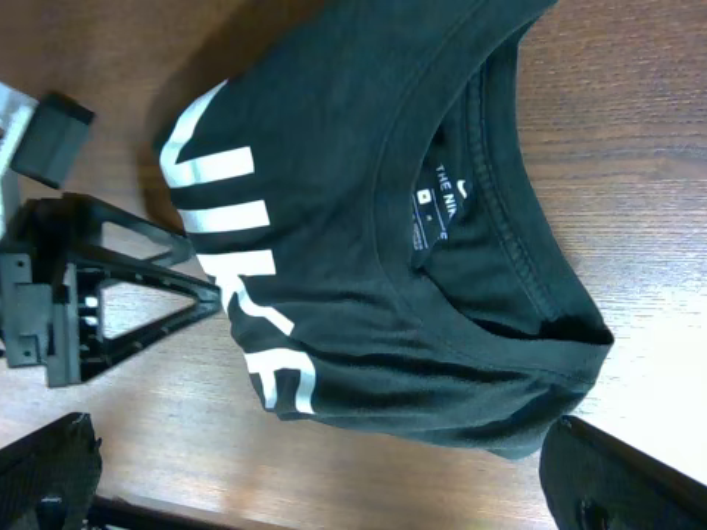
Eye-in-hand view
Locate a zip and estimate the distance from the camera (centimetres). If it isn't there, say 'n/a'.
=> n/a
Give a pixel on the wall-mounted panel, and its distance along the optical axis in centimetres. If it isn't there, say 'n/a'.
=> n/a
Which of these is closer to the viewer: the spot at pixel (46, 442) or the collar located at (444, 221)? Tell me briefly. If it isn't there, say 'n/a'.
=> The spot at pixel (46, 442) is nearer the lens.
